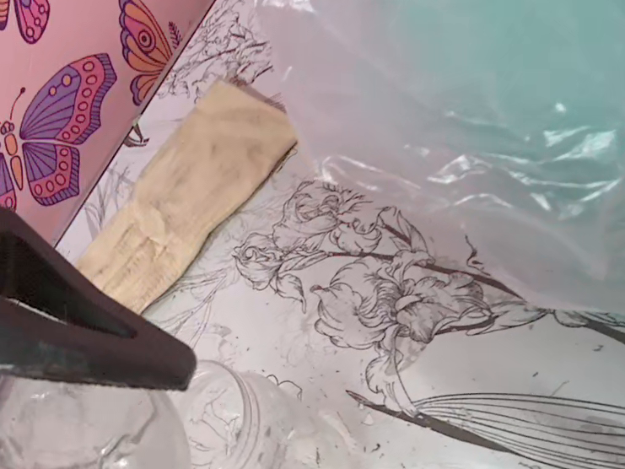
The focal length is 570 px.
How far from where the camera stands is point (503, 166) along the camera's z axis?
0.579 feet

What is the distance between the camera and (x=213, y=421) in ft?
0.921

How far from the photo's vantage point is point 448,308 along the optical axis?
0.399 metres

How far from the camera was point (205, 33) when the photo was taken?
2.166ft

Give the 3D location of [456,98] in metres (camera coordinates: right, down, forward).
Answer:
(0.034, -0.032, 0.176)

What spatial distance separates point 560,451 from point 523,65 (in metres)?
0.239

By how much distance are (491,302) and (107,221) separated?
0.381 meters

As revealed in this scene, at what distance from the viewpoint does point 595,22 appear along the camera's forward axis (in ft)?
0.493

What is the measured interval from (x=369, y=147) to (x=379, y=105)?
11 millimetres

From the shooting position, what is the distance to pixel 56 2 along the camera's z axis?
0.620 m

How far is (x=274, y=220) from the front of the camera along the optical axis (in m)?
0.493

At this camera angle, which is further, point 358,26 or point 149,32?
point 149,32

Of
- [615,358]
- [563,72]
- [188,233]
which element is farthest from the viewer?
[188,233]

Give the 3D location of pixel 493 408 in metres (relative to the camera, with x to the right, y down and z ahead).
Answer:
(0.097, 0.094, 0.361)

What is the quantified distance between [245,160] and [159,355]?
0.421m

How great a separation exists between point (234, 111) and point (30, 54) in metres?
0.255

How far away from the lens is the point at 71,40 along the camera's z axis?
0.644 meters

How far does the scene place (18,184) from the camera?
0.644 meters

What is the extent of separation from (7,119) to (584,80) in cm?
61.4

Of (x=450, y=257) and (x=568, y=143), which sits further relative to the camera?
(x=450, y=257)

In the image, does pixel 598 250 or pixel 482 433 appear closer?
pixel 598 250

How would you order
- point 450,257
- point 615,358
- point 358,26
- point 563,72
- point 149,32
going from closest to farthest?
point 563,72, point 358,26, point 615,358, point 450,257, point 149,32

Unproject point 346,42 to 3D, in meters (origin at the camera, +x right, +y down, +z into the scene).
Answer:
(0.007, -0.050, 0.184)
